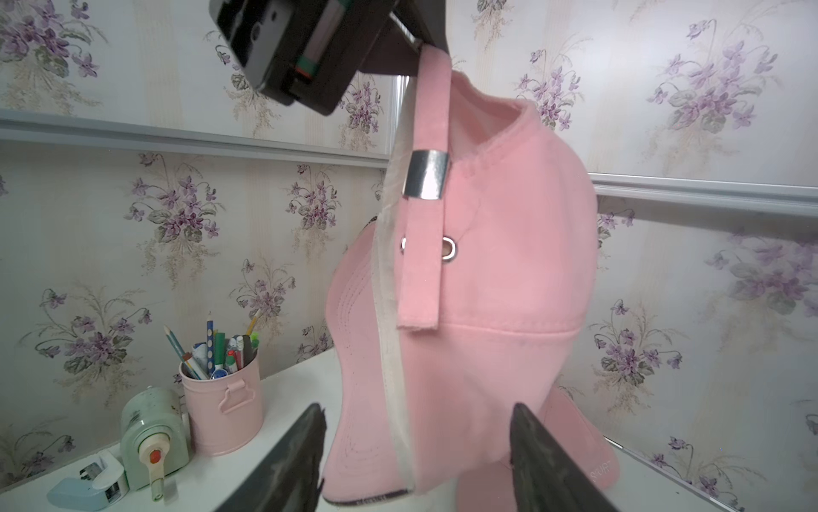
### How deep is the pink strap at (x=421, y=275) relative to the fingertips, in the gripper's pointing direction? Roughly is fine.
2 in.

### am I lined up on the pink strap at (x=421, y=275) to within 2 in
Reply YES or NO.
YES.

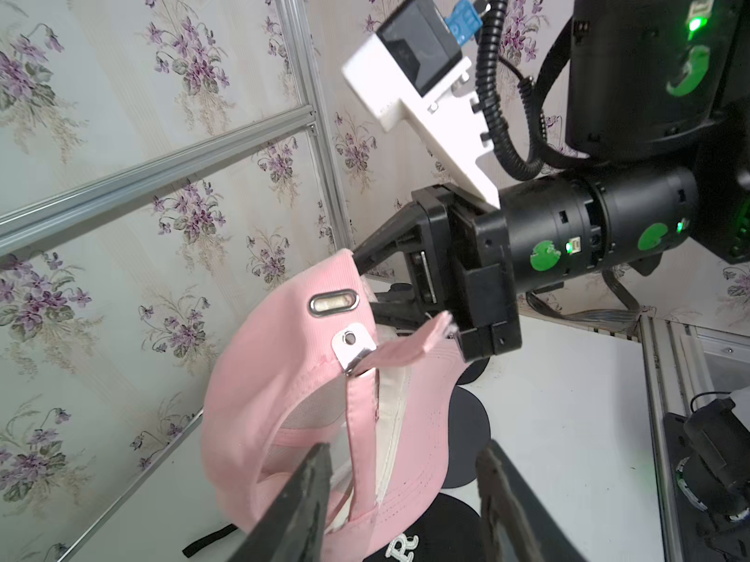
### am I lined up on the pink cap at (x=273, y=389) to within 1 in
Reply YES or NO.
NO.

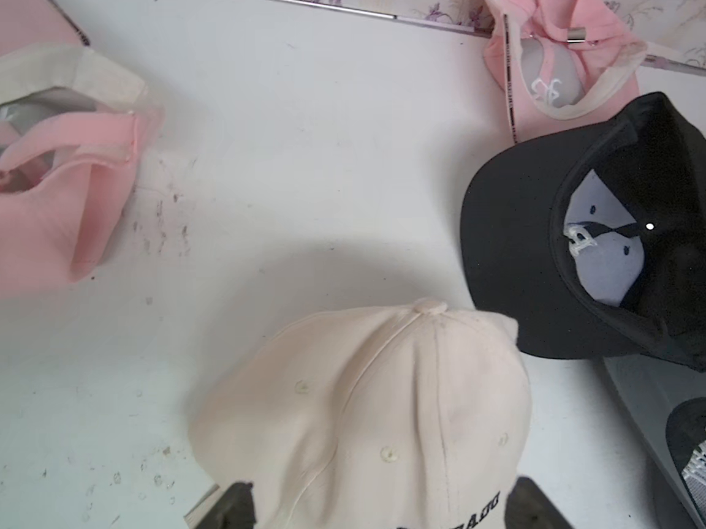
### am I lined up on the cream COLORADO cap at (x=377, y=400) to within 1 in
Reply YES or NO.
NO.

